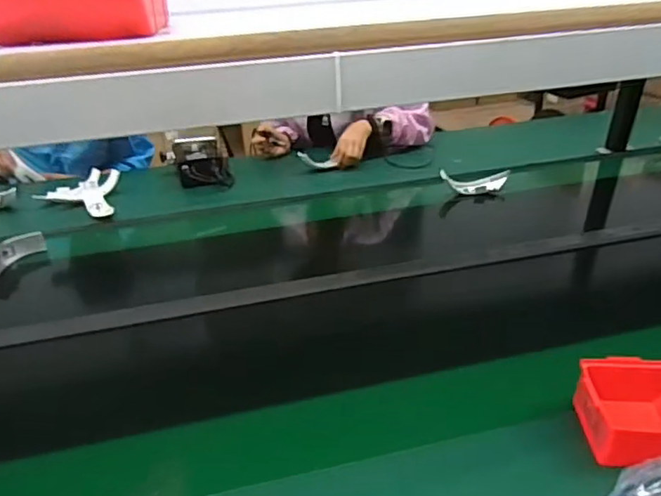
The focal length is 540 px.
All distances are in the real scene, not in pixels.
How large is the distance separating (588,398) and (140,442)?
0.533 m

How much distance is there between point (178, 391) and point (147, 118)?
0.883 meters

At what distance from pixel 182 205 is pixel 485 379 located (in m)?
0.863

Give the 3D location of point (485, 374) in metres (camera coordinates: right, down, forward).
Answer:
(0.212, 0.178, 0.733)

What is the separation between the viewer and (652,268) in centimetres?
168.9

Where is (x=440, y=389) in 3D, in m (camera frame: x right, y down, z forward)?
(0.149, 0.197, 0.725)

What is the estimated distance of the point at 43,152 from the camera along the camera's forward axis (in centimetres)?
155.0

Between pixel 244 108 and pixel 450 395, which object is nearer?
pixel 450 395

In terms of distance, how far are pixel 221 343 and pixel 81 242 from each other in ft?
2.093

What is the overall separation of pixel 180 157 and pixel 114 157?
337 millimetres

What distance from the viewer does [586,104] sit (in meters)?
2.563

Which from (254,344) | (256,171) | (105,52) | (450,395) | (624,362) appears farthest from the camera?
(254,344)

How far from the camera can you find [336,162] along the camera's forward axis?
1475 mm

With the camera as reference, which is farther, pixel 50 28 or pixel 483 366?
pixel 483 366

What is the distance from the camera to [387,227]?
1.786 metres

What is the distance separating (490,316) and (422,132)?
0.719 meters

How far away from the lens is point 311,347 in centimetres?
209.0

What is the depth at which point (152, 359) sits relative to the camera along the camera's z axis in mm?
1777

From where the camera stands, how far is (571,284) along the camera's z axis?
5.820ft

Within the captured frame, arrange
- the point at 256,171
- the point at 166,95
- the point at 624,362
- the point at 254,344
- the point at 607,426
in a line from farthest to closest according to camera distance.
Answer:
1. the point at 254,344
2. the point at 166,95
3. the point at 256,171
4. the point at 624,362
5. the point at 607,426

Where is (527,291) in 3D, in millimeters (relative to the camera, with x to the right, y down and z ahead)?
(659, 160, 1853)

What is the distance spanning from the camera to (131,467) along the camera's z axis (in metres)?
0.609
